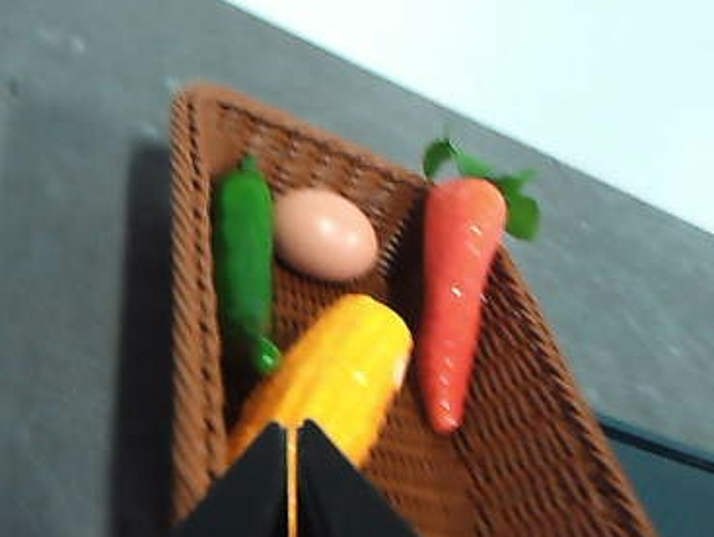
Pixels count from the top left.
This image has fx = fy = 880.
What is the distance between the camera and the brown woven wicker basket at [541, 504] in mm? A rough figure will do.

370

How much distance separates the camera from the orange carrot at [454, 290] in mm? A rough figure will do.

431

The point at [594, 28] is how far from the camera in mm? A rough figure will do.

828

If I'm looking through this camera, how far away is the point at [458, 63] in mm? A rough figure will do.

825

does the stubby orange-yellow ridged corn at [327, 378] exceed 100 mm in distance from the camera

Yes.

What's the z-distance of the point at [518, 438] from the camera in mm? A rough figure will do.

395

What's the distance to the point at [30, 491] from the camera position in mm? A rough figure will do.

282

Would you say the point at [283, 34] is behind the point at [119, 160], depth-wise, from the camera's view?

Yes.

